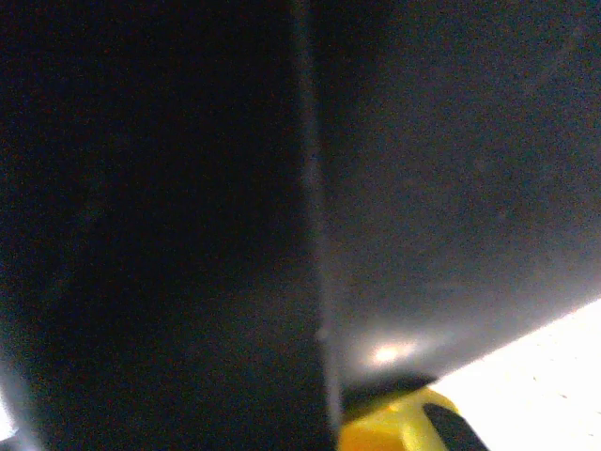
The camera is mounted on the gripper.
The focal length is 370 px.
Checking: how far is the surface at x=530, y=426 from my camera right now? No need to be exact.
12 centimetres
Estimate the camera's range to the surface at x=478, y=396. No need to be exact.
14 centimetres
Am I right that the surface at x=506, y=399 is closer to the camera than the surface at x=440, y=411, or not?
no
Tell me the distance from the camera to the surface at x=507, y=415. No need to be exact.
13 centimetres
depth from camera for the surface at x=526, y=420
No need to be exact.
12 centimetres
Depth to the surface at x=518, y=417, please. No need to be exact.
12 centimetres
